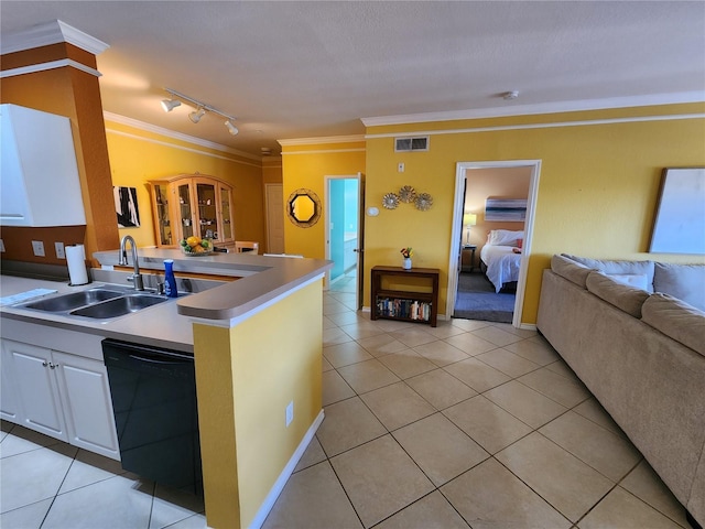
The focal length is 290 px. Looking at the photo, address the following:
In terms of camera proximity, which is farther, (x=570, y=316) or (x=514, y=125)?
(x=514, y=125)

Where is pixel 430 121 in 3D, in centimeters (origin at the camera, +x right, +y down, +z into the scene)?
(92, -168, 343)

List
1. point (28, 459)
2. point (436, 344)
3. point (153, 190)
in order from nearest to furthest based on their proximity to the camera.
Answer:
1. point (28, 459)
2. point (436, 344)
3. point (153, 190)

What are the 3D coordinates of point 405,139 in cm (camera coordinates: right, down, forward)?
(65, -153, 355)

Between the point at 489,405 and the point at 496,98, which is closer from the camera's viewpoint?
the point at 489,405

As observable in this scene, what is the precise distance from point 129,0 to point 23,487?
2587 millimetres

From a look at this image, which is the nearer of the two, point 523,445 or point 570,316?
point 523,445

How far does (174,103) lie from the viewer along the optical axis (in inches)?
106

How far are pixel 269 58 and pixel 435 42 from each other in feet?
3.90

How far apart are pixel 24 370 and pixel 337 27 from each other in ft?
8.66

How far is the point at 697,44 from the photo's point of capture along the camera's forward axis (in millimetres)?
1912

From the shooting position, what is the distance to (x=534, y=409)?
2.10 m

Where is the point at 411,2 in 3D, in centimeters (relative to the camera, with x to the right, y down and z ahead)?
(32, -141, 157)

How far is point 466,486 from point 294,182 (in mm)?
4575

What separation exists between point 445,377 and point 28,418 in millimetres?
2771

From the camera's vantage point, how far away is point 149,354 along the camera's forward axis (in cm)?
120

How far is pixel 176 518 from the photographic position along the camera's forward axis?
1.32m

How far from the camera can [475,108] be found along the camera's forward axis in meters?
3.18

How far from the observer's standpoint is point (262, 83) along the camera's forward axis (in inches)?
101

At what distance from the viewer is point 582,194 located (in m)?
3.13

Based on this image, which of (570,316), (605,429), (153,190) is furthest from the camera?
(153,190)

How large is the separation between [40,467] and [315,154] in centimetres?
446

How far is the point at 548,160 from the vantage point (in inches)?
124
